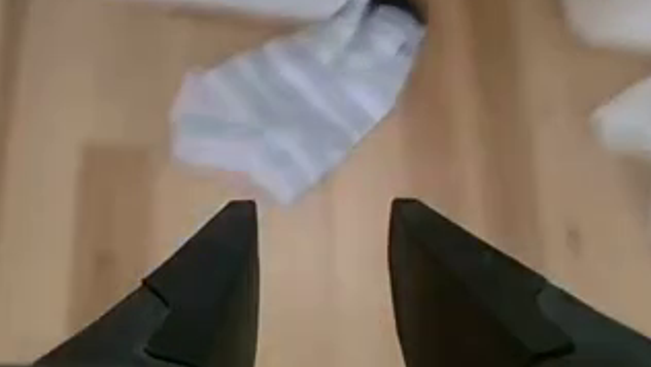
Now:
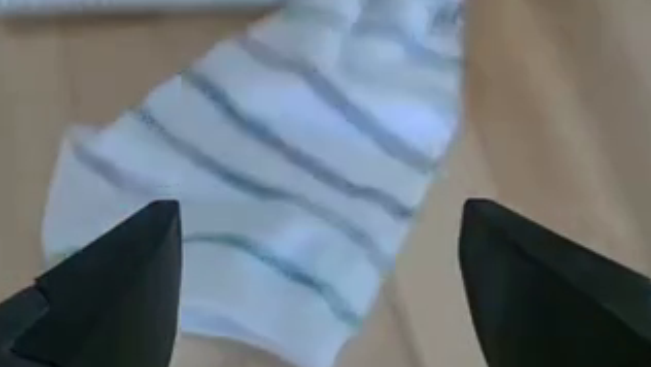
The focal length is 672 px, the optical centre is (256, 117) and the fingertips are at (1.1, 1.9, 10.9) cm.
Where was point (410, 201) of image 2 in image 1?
[354, 139]
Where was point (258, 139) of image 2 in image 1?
[284, 91]
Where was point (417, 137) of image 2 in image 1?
[368, 108]
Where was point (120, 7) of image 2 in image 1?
[226, 12]
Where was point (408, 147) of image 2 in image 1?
[362, 112]
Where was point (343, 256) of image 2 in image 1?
[309, 155]
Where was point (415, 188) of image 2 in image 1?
[358, 133]
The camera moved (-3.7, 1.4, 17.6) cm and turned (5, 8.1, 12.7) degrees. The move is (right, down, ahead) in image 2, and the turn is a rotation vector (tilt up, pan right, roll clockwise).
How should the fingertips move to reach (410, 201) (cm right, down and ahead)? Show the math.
Same point in image 1: (354, 139)
Lens distortion: small
Without the rotation = (354, 139) rotated by (-5, -8.1, -12.7) degrees = (268, 185)
Parallax in x = 268 - 410 = -142 px
Pixels from centre = 268 - 256 = 12 px
Depth = (focal length * move right - pixels from centre * move ahead) / parallax = (672 * (-3.7) - 12 * 17.6) / (-142) = (-2486.4 - 211.2) / (-142) = -2697.6 / (-142) = 19.0 cm
Right of the camera = (x - centre x) * depth / focal length = (410 - 256) * 19.0 / 672 = 4.4 cm
Down from the camera = (y - centre y) * depth / focal length = (201 - 117) * 19.0 / 672 = 2.4 cm
From the fingertips = (right, down, depth) - fingertips = (4.4, 2.4, 19.0) - (1.1, 1.9, 10.9) = (3.3, 0.5, 8.1) cm
Is that point where the fingertips would close? no
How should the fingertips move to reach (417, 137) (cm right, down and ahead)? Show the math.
Same point in image 1: (368, 108)
Lens distortion: small
Without the rotation = (368, 108) rotated by (-5, -8.1, -12.7) degrees = (275, 152)
Parallax in x = 275 - 417 = -142 px
Pixels from centre = 275 - 256 = 19 px
Depth = (focal length * move right - pixels from centre * move ahead) / parallax = (672 * (-3.7) - 19 * 17.6) / (-142) = (-2486.4 - 334.4) / (-142) = -2820.8 / (-142) = 19.9 cm
Right of the camera = (x - centre x) * depth / focal length = (417 - 256) * 19.9 / 672 = 4.8 cm
Down from the camera = (y - centre y) * depth / focal length = (137 - 117) * 19.9 / 672 = 0.6 cm
From the fingertips = (right, down, depth) - fingertips = (4.8, 0.6, 19.9) - (1.1, 1.9, 10.9) = (3.7, -1.3, 9.0) cm
Is that point where the fingertips would close? no
